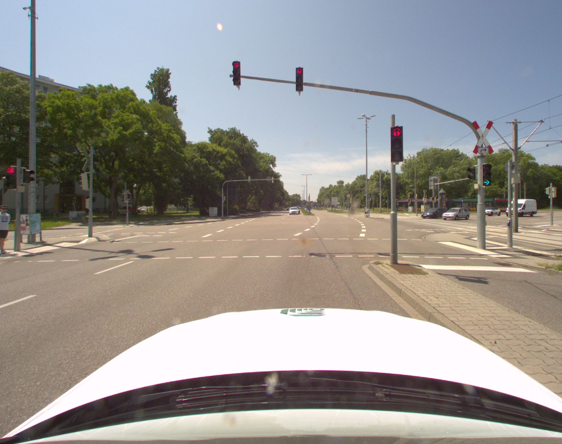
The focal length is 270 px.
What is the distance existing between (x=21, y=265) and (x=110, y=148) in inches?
1032

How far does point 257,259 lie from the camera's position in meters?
7.97

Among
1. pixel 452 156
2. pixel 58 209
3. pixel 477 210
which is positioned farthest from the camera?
pixel 452 156

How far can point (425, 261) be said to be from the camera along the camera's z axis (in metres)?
7.33

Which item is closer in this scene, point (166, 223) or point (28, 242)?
point (28, 242)

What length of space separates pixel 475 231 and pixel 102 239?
72.7 ft

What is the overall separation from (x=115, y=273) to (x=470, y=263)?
9.05 metres

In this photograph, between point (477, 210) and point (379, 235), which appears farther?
point (477, 210)

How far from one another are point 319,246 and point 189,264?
4628 mm

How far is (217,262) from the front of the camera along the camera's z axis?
7.51 metres

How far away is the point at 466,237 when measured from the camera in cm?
1348

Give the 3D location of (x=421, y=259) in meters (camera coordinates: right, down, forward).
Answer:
(4.11, 1.06, 7.71)

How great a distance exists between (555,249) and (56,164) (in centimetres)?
5435

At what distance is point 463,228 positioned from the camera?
755 inches

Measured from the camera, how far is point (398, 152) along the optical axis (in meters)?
5.96

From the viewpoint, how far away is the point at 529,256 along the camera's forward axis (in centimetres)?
822

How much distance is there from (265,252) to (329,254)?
2.16 meters

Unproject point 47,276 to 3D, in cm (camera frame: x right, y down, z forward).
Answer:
(-539, 122, 675)

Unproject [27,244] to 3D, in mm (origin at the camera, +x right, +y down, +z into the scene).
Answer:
(-10878, 923, 12544)

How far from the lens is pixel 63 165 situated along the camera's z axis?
35.0 metres

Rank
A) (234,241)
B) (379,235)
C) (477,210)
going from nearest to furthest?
1. (234,241)
2. (379,235)
3. (477,210)

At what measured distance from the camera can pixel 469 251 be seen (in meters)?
9.31

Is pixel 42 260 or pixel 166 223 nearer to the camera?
pixel 42 260
